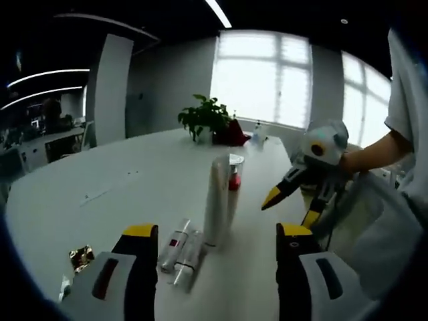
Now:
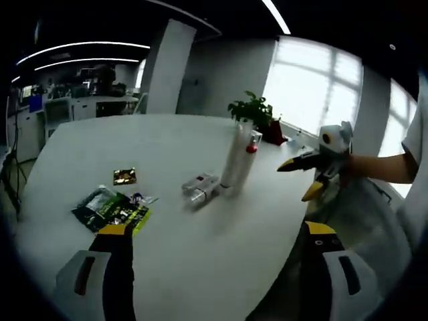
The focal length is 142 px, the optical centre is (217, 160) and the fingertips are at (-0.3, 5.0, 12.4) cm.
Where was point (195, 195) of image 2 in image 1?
[179, 274]
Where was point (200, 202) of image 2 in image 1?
[190, 277]
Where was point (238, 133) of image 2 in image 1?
[216, 168]
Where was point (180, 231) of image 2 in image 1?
out of view
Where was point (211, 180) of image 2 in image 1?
[190, 241]
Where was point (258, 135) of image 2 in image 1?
[239, 162]
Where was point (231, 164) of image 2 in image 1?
[214, 214]
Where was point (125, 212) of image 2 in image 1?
out of view
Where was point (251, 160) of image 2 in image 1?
[235, 197]
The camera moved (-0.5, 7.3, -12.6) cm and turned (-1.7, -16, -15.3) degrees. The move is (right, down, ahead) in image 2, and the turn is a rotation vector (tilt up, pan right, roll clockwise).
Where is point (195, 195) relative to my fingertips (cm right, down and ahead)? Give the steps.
In image 1: (179, 274)
Lens distortion: too large to triangulate
Depth: about 29.7 cm
Right of the camera: about -4.6 cm
Down from the camera: about 7.5 cm
Offset = (right, down, depth) - fingertips = (-4.6, 7.5, 29.7) - (-0.3, 5.0, 12.4) = (-4.3, 2.5, 17.3) cm
If I closed now, would that point be between the fingertips? no
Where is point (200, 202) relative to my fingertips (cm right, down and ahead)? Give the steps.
In image 1: (190, 277)
Lens distortion: too large to triangulate
Depth: about 31.5 cm
Right of the camera: about -3.7 cm
Down from the camera: about 9.7 cm
Offset = (right, down, depth) - fingertips = (-3.7, 9.7, 31.5) - (-0.3, 5.0, 12.4) = (-3.4, 4.7, 19.1) cm
If I closed now, would that point be between the fingertips? no
